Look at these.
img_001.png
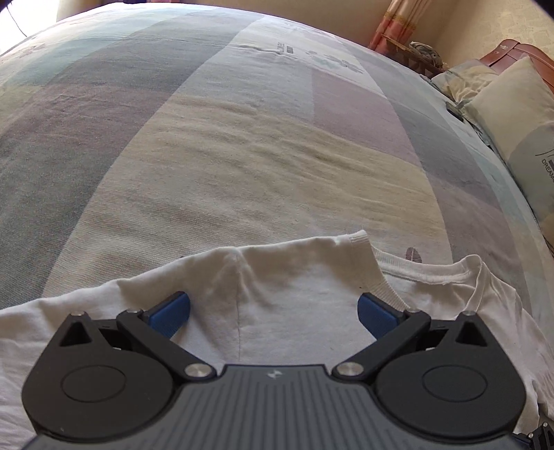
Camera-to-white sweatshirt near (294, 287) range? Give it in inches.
6.7 inches
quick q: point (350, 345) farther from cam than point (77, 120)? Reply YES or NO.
NO
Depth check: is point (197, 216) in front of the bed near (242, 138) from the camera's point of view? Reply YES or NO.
YES
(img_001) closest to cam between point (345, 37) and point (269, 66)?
point (269, 66)
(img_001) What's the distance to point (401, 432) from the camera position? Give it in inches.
1.4 inches
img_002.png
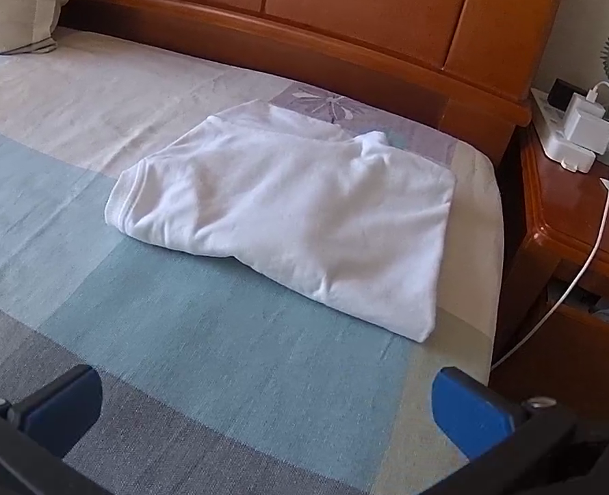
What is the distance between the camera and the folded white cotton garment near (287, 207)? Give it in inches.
15.7 inches
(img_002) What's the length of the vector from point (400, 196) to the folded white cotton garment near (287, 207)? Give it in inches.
4.9 inches
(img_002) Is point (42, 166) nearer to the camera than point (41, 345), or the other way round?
point (41, 345)
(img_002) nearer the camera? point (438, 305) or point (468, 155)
point (438, 305)
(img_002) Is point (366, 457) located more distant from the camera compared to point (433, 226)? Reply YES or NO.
NO
